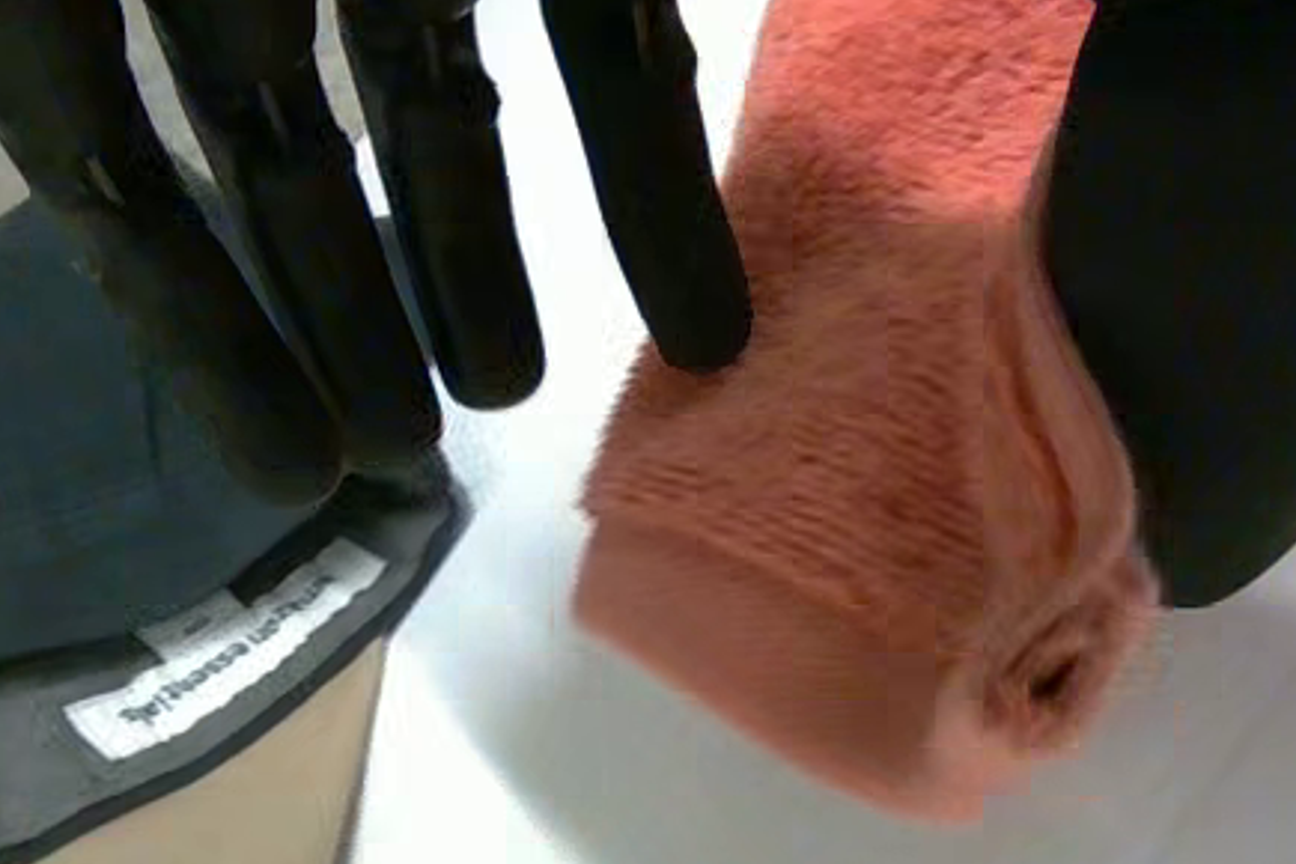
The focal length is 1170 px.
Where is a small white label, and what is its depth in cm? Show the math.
Pixel: (227, 653)
Edge pixels: (82, 734), (368, 552)
Size in the image = √((368 − 82)² + (734 − 552)²) = 339 px
Physical size ≈ 7.0 cm
Distance from the camera = focal length × physical size ÷ size in the image = 1170 × 7.0 ÷ 339 = 24.2 cm
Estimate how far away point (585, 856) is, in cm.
19.0
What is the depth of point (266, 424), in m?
0.126
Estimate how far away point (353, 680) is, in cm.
24.1
